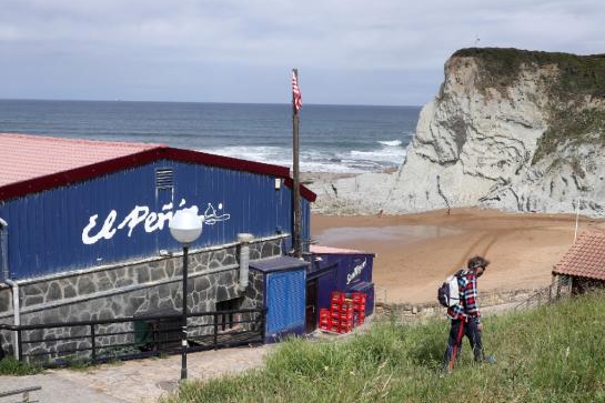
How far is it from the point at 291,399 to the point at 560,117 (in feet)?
144

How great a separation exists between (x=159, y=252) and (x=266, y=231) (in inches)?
153

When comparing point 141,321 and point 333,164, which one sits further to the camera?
point 333,164

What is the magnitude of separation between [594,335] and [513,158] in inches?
1541

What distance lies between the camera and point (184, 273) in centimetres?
1125

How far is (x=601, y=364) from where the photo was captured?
699 cm

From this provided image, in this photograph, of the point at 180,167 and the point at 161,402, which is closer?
the point at 161,402

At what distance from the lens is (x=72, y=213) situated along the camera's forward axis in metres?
14.0

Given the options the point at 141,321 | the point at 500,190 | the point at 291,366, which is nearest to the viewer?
the point at 291,366

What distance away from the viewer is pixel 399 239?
122ft

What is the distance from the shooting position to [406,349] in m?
10.5

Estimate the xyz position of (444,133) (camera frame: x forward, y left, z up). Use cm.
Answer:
(4977, -1028, 489)

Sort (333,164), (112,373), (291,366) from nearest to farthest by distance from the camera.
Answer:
(291,366) < (112,373) < (333,164)

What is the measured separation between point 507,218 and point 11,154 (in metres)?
31.6

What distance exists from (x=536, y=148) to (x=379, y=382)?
41783 millimetres

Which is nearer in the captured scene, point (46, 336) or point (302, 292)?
point (46, 336)

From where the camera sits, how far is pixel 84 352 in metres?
14.4

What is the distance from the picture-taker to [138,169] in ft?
50.4

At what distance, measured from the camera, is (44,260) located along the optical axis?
44.5 ft

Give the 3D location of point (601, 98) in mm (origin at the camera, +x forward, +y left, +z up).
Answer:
(45674, -19747, 6821)

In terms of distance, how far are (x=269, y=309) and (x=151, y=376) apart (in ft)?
17.3

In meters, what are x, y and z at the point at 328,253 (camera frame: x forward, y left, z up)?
(21.00, -0.78, -1.60)

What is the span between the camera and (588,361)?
7114 mm
